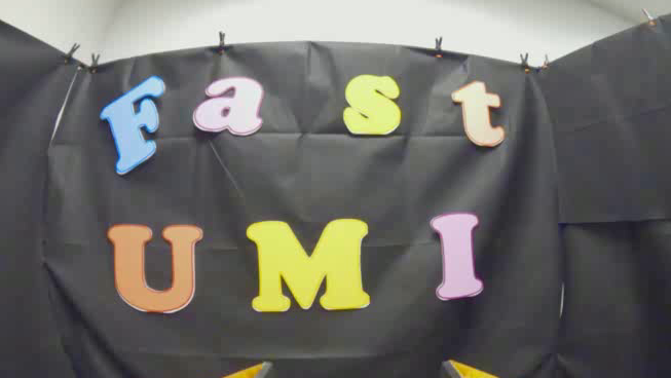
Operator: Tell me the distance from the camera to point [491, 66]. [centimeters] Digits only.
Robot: 123.6
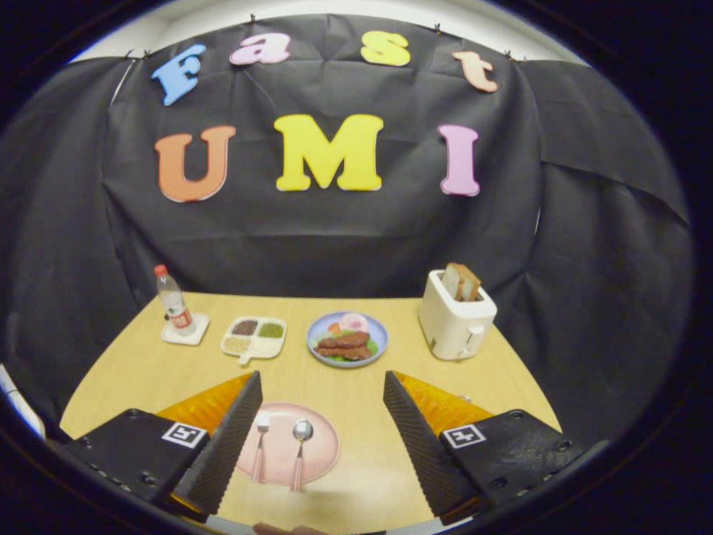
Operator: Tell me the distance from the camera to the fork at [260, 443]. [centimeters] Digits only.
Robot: 28.3
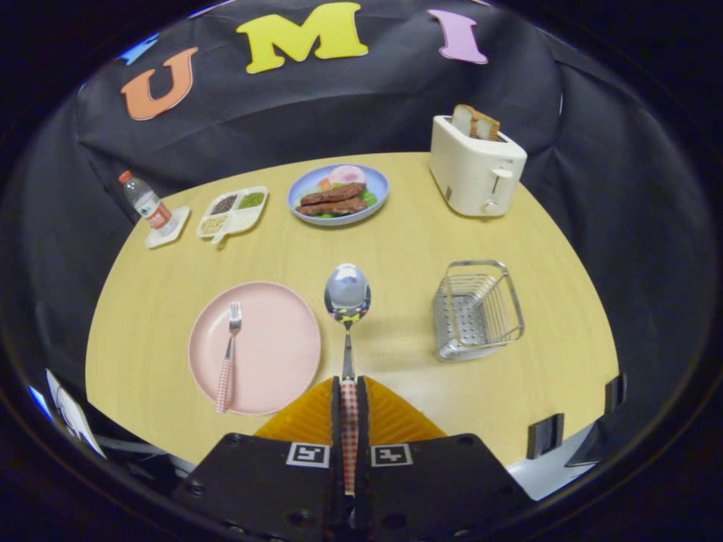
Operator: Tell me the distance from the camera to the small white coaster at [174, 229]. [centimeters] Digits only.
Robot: 45.1
